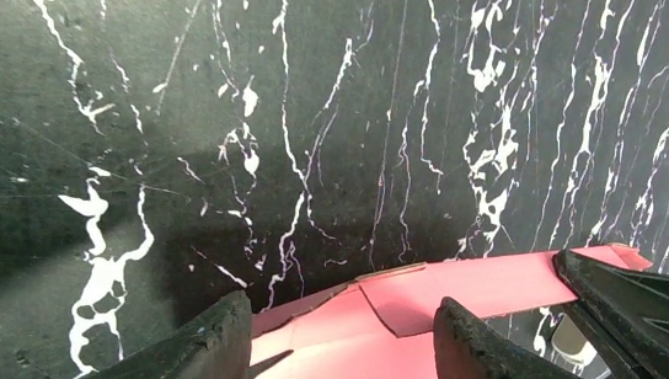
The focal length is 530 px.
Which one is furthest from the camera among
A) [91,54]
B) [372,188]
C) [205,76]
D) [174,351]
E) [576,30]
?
[576,30]

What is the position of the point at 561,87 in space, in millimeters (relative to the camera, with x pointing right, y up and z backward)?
(135, 60, -318)

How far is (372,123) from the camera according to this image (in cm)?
22.7

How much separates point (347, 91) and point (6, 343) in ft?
0.473

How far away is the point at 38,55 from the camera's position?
142mm

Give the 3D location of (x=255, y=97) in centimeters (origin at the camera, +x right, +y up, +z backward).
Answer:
(-2.7, 3.1, -18.7)

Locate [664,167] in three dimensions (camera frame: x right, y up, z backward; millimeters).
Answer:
(307, 20, -486)

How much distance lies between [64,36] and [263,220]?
0.091 metres

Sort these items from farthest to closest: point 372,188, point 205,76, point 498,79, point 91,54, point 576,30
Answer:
point 576,30, point 498,79, point 372,188, point 205,76, point 91,54

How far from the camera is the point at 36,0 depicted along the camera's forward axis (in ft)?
0.455

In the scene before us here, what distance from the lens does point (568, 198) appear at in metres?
0.373

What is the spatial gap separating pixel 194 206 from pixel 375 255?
0.331ft

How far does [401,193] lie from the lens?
9.95 inches

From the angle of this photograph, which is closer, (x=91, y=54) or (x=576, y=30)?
(x=91, y=54)

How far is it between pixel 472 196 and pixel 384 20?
119mm

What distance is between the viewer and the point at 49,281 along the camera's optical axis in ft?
0.523

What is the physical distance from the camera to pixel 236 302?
12.8cm

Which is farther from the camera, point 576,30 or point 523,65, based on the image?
point 576,30

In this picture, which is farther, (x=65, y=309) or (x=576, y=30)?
(x=576, y=30)

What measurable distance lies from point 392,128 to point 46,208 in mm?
140

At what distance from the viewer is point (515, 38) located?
273 millimetres

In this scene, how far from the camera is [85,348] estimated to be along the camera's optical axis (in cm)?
17.3

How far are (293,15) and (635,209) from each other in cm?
40.9
